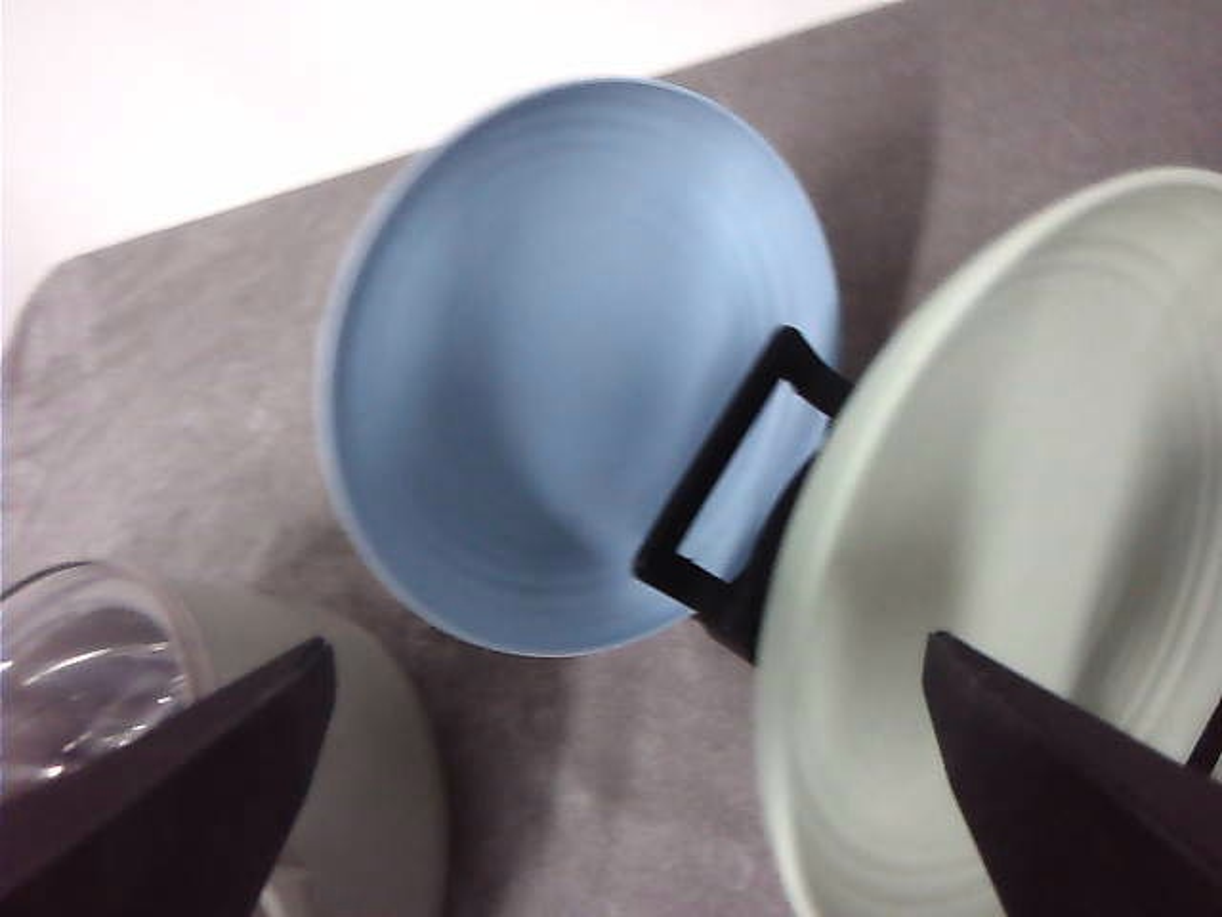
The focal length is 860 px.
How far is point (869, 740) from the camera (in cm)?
19.0
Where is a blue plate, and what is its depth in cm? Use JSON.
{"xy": [562, 291], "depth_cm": 30.3}
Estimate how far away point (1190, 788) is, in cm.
8.4
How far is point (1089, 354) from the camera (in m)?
0.214
